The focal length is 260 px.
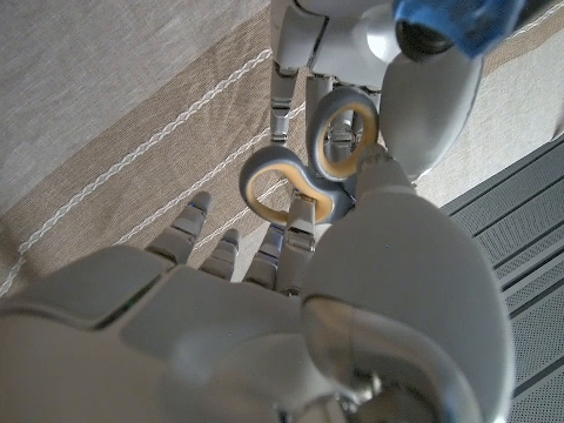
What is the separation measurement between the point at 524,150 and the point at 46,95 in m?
1.095

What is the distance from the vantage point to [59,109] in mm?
439

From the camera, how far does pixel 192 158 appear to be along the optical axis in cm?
52.8

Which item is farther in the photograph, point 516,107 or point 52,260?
point 516,107

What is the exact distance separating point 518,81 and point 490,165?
0.644 feet

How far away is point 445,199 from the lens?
0.732 m

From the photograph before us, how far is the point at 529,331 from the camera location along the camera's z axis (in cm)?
98.7

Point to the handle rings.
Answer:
[302, 172]

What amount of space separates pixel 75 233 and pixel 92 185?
10.2 centimetres

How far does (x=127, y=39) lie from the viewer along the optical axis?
42.8cm

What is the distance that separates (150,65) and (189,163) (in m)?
0.162

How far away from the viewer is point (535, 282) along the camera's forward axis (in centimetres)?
109.4

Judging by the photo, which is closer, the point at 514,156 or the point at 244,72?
the point at 244,72

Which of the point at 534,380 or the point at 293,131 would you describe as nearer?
the point at 293,131

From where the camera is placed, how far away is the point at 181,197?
555mm

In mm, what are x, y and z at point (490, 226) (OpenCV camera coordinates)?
(1136, 74, 1368)

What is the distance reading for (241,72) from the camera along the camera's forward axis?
48.5 centimetres

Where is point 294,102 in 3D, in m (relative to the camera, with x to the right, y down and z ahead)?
(0.026, -0.199, 0.523)
